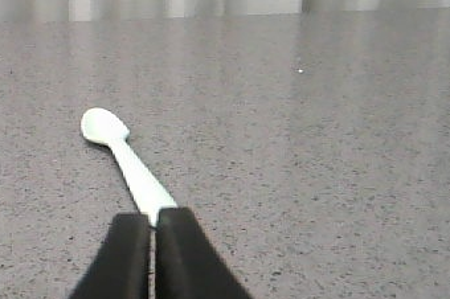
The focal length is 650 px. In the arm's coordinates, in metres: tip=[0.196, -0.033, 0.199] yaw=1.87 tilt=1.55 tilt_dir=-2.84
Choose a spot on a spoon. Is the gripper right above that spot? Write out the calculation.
Spoon: pixel (102, 128)
Spot straight below the gripper: below the picture
Error right in the picture: about -0.024 m
Error up in the picture: about 0.315 m
Picture right, in the arm's axes = (cos(yaw), sin(yaw)) = (cos(1.87), sin(1.87)) = (-0.295, 0.956)
Picture up, in the arm's axes = (-sin(yaw), cos(yaw)) = (-0.956, -0.295)
Move = error right * picture right + error up * picture up = -0.024 * (-0.295, 0.956) + 0.315 * (-0.956, -0.295) = (-0.294, -0.116) m
New position = tip + move = (0.196, -0.033) + (-0.294, -0.116) = (-0.098, -0.149) m
Distance to move = sqrt((-0.294)^2 + (-0.116)^2) = 0.316 m
Lined up (within 0.02 m)? 0.316 >= 0.02, so no
